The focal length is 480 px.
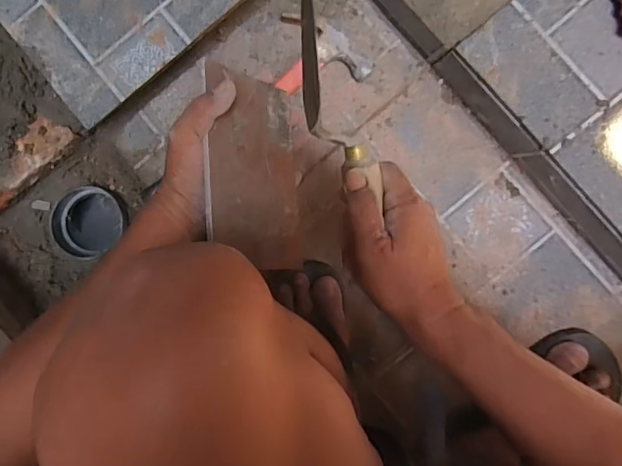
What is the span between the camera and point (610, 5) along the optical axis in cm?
52.8

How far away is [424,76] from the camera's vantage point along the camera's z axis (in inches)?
24.13

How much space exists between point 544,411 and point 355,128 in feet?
1.226

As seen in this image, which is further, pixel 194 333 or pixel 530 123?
pixel 530 123

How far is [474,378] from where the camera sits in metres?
0.362

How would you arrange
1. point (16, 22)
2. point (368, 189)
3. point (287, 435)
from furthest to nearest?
point (16, 22), point (368, 189), point (287, 435)

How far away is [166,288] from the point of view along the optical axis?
0.227m

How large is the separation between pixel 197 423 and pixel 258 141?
0.308 m

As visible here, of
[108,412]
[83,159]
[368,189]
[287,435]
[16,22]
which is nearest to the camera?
[108,412]

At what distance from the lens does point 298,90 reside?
59.2cm

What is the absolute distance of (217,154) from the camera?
1.373 feet

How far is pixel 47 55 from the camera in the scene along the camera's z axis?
0.504 meters

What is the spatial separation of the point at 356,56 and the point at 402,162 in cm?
14.7

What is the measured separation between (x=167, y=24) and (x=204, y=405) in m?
0.441

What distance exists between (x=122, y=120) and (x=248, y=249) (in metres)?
0.296

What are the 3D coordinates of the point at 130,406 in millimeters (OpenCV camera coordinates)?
(-76, 71, 205)

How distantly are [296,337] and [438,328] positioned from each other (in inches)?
4.93

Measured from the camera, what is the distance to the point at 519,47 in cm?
53.3

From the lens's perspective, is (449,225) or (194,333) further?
(449,225)

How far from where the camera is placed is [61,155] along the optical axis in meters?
0.563

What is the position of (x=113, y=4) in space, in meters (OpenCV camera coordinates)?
(-0.228, -0.265, 0.503)

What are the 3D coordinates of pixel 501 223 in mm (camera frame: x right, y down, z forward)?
(233, -17, 643)

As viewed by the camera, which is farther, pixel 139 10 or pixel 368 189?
pixel 139 10
